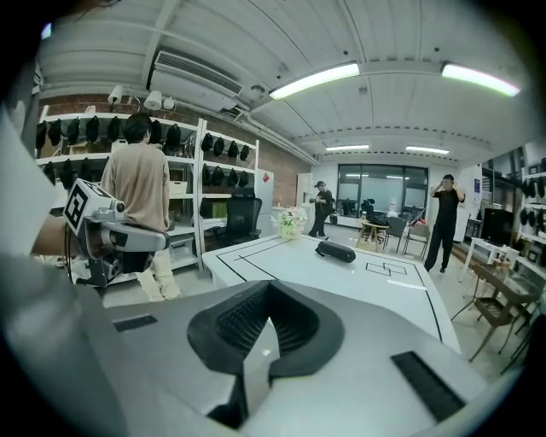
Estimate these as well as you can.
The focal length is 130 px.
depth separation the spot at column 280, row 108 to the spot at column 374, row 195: 172 centimeters
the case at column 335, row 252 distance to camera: 48 centimeters
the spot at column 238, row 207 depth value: 175 centimeters
